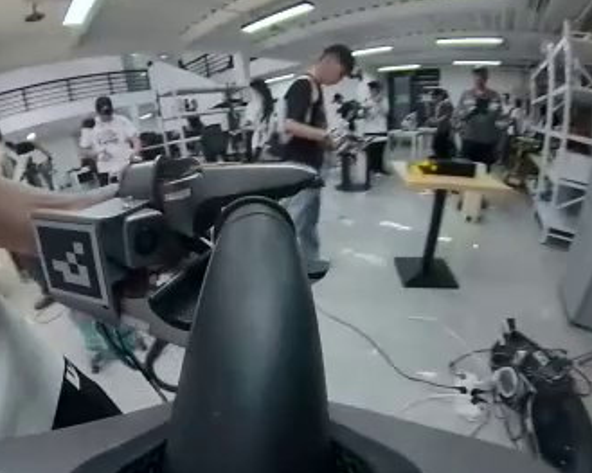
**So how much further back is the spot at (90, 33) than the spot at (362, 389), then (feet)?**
The spot at (90, 33) is farther by 5 ft.

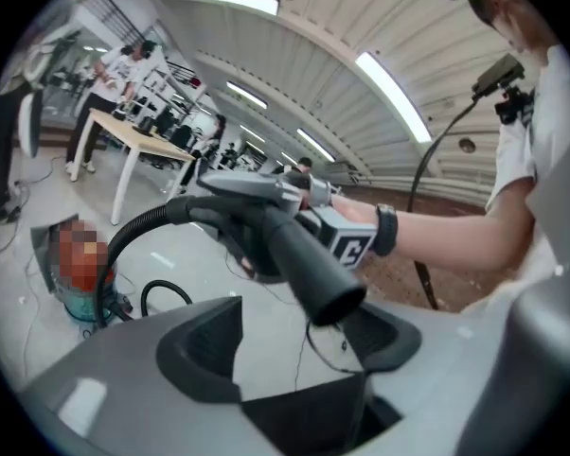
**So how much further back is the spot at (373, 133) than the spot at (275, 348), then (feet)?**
The spot at (373, 133) is farther by 4 ft.

